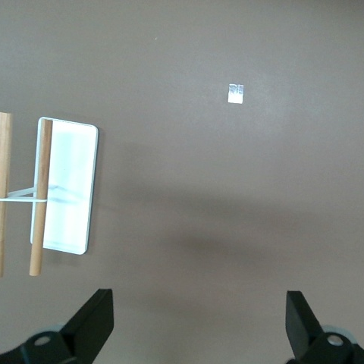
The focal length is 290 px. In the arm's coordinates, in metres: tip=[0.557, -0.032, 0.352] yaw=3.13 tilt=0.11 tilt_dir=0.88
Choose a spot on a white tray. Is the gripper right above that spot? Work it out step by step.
White tray: at (68, 185)
Spot straight below the gripper: (227, 185)
Gap right in the picture ≈ -0.285 m
Gap up in the picture ≈ 0.004 m
Picture right, in the arm's axes = (cos(yaw), sin(yaw)) = (cos(3.13), sin(3.13)) = (-1.000, 0.012)
Picture up, in the arm's axes = (-sin(yaw), cos(yaw)) = (-0.012, -1.000)
Move = gap right * picture right + gap up * picture up = -0.285 * (-1.000, 0.012) + 0.004 * (-0.012, -1.000) = (0.285, -0.007) m
Goal = tip + move = (0.557, -0.032) + (0.285, -0.007) = (0.842, -0.039) m
Distance to move = sqrt(0.285^2 + (-0.007)^2) = 0.285 m
Lined up (within 0.02 m)? 0.285 >= 0.02, so no
